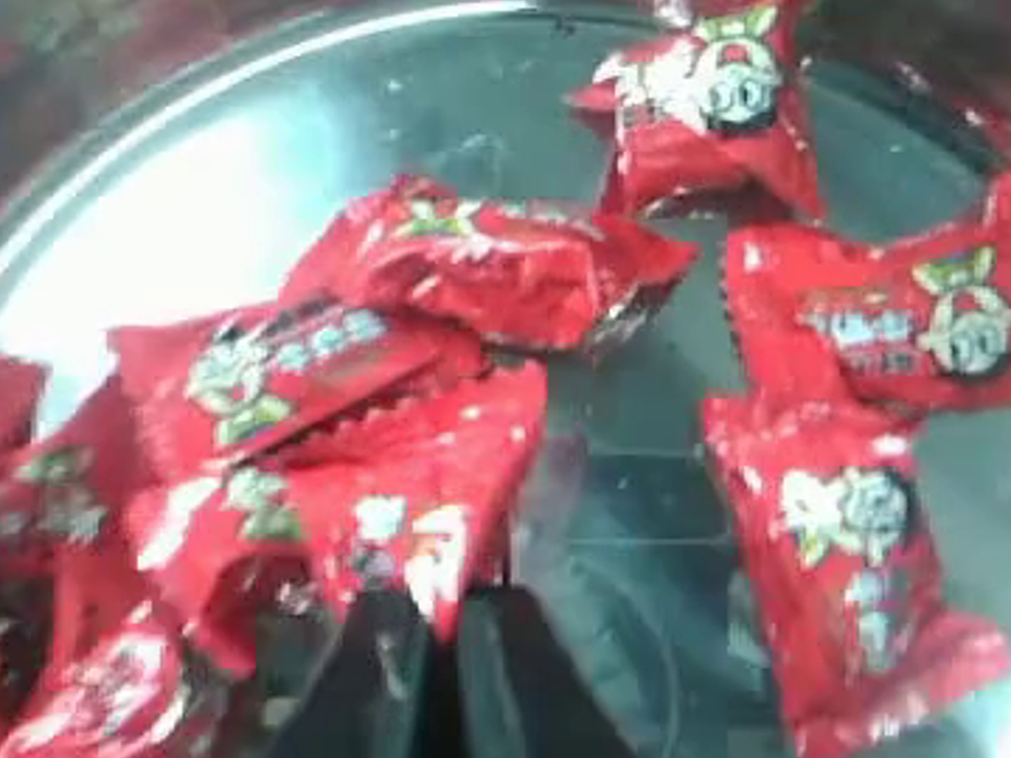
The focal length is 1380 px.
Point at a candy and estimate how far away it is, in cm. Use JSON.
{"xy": [534, 276], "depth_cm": 16.4}
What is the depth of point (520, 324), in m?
0.167
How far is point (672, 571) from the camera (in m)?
0.178
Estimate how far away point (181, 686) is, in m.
0.166
